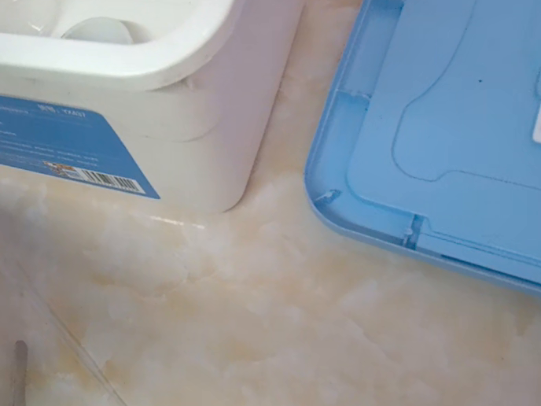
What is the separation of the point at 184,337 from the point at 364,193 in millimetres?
135

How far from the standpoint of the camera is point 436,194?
33.3 centimetres

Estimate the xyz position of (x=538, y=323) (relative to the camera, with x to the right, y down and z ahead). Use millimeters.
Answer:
(131, 59, 304)

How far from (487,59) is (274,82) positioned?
129mm

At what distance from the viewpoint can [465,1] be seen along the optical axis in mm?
386

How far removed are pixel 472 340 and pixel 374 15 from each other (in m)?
0.211

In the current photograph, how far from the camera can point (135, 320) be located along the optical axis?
1.064 feet

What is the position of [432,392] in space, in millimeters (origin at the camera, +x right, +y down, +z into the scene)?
(80, 92, 293)

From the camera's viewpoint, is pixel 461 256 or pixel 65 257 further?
pixel 65 257

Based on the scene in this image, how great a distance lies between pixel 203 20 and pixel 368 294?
18.7 centimetres

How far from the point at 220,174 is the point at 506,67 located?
187 millimetres

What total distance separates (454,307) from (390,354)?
0.042 metres

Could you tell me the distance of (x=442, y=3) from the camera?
0.388 m

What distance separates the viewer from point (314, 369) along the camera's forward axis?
303 millimetres

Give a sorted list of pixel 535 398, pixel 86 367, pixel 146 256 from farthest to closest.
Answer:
1. pixel 146 256
2. pixel 86 367
3. pixel 535 398

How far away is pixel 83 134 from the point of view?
27.5 centimetres

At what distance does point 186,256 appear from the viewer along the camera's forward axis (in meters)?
0.339

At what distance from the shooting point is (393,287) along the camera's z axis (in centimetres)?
31.8

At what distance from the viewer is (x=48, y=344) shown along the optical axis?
0.322 metres

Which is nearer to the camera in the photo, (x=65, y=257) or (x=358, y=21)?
(x=65, y=257)

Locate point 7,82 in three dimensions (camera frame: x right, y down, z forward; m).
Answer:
(-0.127, -0.055, 0.238)

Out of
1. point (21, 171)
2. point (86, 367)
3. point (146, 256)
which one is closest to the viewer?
point (86, 367)

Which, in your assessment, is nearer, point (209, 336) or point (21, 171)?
point (209, 336)
